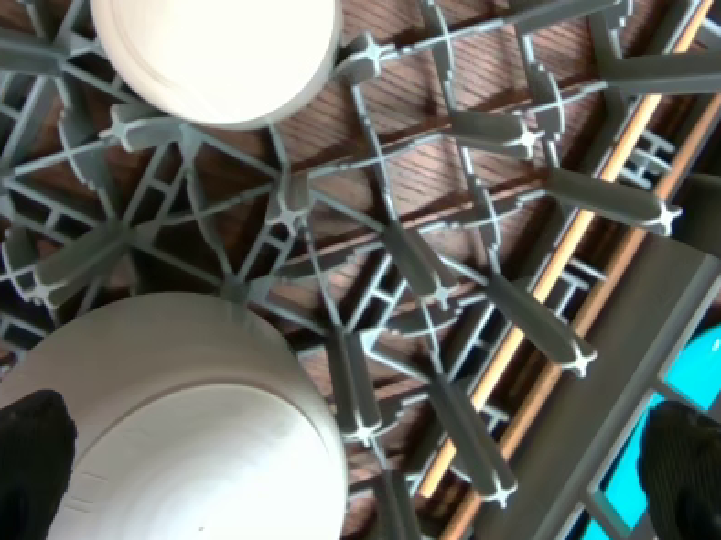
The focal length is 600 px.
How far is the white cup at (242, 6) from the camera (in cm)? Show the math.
Real span ≈ 5.8 cm
Endpoints: (90, 6), (341, 6)
Span in pixels = 341 − 90 = 251 px
Distance from the camera = focal length × real span ÷ span in pixels = 600 × 5.8 ÷ 251 = 13.9 cm
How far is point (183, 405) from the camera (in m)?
0.159
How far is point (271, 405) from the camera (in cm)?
17.1
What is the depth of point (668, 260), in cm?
24.6
